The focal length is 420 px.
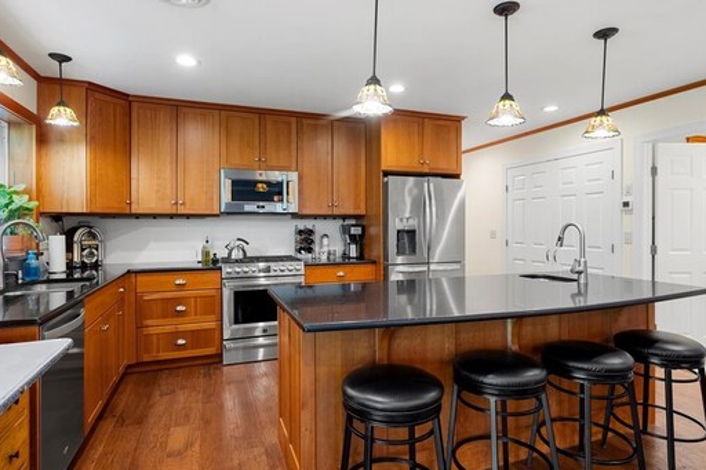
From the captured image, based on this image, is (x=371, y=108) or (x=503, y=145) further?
(x=503, y=145)

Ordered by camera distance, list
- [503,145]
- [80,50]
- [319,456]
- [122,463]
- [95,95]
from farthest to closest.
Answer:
[503,145]
[95,95]
[80,50]
[122,463]
[319,456]

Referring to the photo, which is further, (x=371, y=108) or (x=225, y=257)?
(x=225, y=257)

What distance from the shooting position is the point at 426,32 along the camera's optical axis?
244cm

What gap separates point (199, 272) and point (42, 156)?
59.4 inches

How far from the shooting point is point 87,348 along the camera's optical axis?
2.36 m

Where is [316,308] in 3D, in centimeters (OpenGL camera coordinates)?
(-16, -31, -180)

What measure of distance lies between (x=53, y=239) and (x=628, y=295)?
3.75 metres

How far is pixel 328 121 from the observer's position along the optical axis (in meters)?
4.29

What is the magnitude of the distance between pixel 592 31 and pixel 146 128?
3528 mm

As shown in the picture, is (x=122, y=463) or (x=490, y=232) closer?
(x=122, y=463)

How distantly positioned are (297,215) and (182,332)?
61.1 inches

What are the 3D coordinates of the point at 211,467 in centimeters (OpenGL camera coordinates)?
(-73, -120, -218)

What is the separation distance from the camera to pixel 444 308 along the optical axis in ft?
5.74

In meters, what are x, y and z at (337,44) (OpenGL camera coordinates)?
(-0.10, 1.21, -2.61)

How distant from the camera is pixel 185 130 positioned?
3.84 m

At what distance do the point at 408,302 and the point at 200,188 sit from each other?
2741 millimetres

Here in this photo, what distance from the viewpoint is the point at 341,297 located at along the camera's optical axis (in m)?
2.06

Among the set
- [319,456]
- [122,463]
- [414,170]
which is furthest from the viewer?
[414,170]

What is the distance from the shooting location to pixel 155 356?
354 centimetres

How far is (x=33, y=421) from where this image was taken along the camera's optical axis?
5.58ft

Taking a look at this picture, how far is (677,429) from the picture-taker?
2511 mm

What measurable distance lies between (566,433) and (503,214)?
3.52 m
